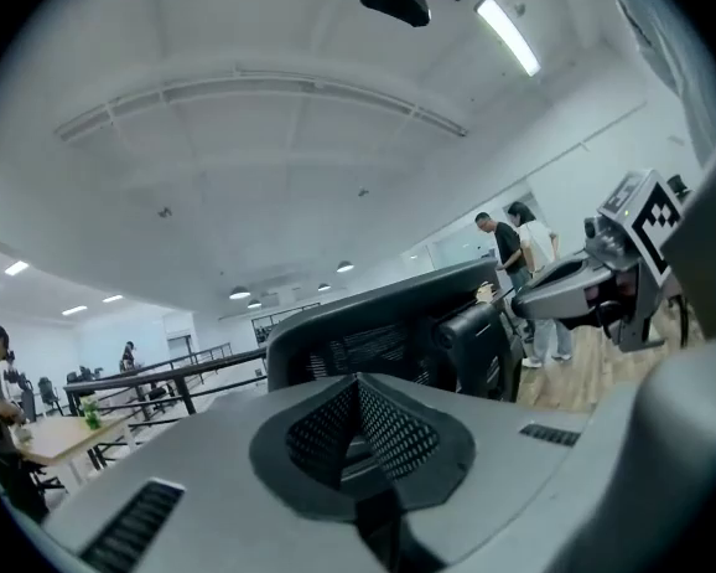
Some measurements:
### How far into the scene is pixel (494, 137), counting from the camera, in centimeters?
Approximately 207.5 centimeters.

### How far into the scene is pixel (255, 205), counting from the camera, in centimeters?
Approximately 292.1 centimeters.

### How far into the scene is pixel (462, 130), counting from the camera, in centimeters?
Approximately 231.8 centimeters.

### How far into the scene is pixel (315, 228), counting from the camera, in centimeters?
Approximately 422.8 centimeters.

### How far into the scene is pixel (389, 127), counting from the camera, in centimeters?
Approximately 230.4 centimeters.

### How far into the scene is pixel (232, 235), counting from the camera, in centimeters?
Approximately 331.0 centimeters.

